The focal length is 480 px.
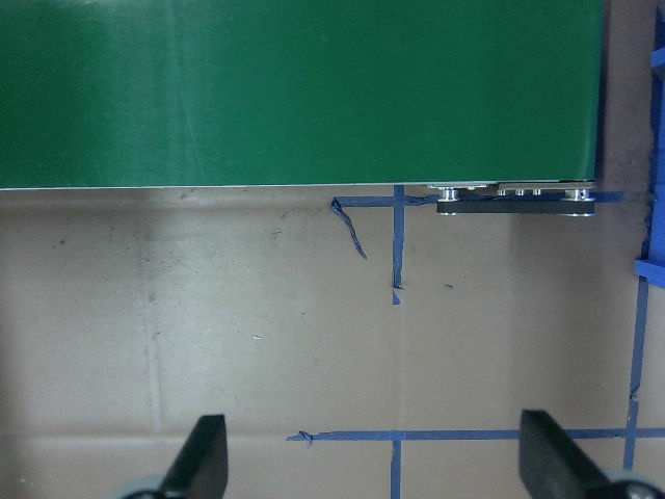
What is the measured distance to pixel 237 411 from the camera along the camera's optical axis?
19.47 inches

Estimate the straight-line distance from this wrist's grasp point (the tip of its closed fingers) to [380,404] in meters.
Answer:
0.347

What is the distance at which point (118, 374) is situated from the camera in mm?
492

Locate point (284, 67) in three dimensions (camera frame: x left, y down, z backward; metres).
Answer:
(0.039, -0.143, -0.378)

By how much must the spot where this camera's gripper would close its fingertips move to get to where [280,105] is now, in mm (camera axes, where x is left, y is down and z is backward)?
(55, -172, -222)

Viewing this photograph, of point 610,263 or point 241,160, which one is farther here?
point 610,263

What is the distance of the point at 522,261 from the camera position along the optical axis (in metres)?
0.466

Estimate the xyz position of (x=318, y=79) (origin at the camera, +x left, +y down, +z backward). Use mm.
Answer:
(13, -133, -379)

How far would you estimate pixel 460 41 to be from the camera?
373 millimetres

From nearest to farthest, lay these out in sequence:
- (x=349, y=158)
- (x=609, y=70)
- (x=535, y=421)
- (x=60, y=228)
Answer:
1. (x=535, y=421)
2. (x=349, y=158)
3. (x=609, y=70)
4. (x=60, y=228)

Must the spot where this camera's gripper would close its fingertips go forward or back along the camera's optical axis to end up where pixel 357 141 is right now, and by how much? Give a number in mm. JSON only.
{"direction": "forward", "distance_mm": 224}

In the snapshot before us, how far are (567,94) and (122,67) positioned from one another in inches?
13.81

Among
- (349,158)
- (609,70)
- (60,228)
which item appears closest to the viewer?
(349,158)

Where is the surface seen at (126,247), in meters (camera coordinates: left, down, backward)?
(0.204, -0.002, -0.473)

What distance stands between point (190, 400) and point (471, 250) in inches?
12.59

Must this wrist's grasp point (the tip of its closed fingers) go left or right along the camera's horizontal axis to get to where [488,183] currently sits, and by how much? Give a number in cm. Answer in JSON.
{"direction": "right", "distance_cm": 11.1}

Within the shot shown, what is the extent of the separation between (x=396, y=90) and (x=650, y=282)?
29.9 centimetres

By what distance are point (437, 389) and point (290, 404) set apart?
15.0cm

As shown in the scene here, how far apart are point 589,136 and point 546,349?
0.697ft

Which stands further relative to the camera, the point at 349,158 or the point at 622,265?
the point at 622,265

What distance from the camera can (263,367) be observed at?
487 millimetres

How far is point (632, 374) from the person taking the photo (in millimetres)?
480

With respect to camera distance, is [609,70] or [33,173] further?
[609,70]

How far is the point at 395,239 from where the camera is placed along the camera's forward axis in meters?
0.466

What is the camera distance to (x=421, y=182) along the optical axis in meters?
0.387

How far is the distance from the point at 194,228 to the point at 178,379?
0.514ft

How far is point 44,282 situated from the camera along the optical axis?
47.9 cm
